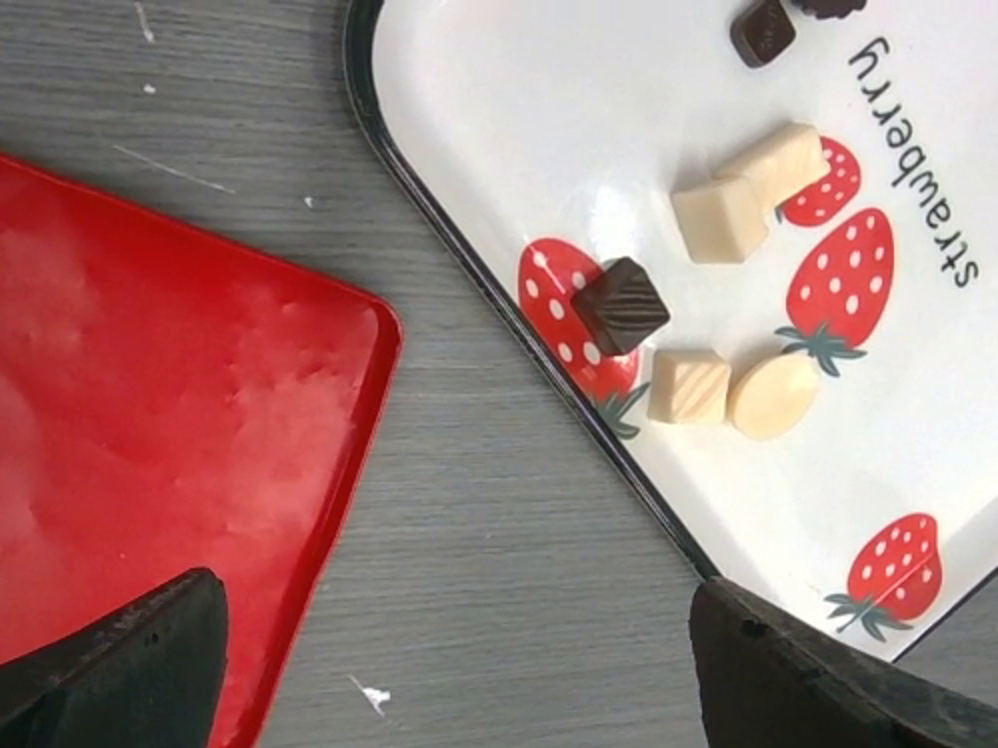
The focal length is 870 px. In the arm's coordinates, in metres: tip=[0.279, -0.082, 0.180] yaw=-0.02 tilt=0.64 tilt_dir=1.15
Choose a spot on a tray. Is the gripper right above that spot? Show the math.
Tray: pixel (555, 109)
Where the gripper would land: (331, 407)
Offset right in the image ≈ 0.078 m
Offset up in the image ≈ 0.098 m
Image right, in the arm's axes = (cos(yaw), sin(yaw)) = (cos(-0.02), sin(-0.02)) = (1.000, -0.020)
Image up, in the arm's axes = (-sin(yaw), cos(yaw)) = (0.020, 1.000)
Move = offset right × image right + offset up × image up = 0.078 × (1.000, -0.020) + 0.098 × (0.020, 1.000) = (0.080, 0.096) m
New position = tip + move = (0.279, -0.082) + (0.080, 0.096) = (0.359, 0.014) m
Distance to move = √(0.080² + 0.096²) = 0.125 m
Lined up (within 0.02 m)? 0.125 ≥ 0.02, so no
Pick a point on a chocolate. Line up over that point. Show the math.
Chocolate: pixel (621, 309)
Where the gripper would land: (331, 407)
Offset right in the image ≈ 0.099 m
Offset up in the image ≈ 0.033 m
Image right, in the arm's axes = (cos(yaw), sin(yaw)) = (cos(-0.02), sin(-0.02)) = (1.000, -0.020)
Image up, in the arm's axes = (-sin(yaw), cos(yaw)) = (0.020, 1.000)
Move = offset right × image right + offset up × image up = 0.099 × (1.000, -0.020) + 0.033 × (0.020, 1.000) = (0.100, 0.031) m
New position = tip + move = (0.279, -0.082) + (0.100, 0.031) = (0.379, -0.051) m
Distance to move = √(0.100² + 0.031²) = 0.105 m
Lined up before the move (within 0.02 m)? 0.105 ≥ 0.02, so no
